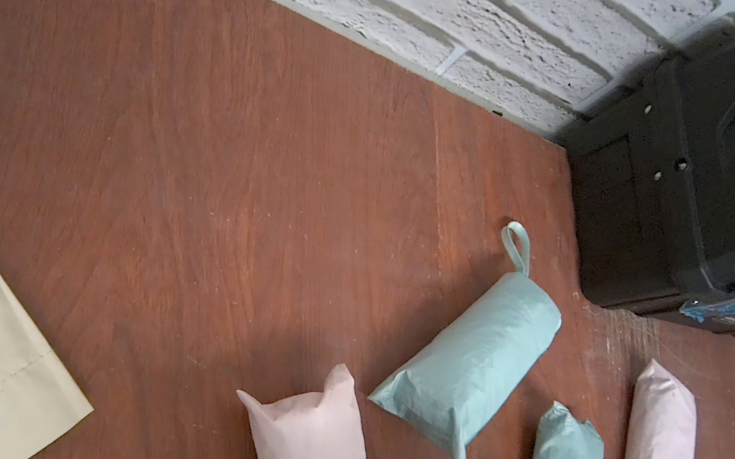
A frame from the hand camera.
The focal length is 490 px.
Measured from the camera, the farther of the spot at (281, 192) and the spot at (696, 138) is the spot at (696, 138).
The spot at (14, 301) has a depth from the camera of 218 millimeters.
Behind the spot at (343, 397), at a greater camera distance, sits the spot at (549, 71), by 254 millimeters.
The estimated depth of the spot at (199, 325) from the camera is 287 millimeters.
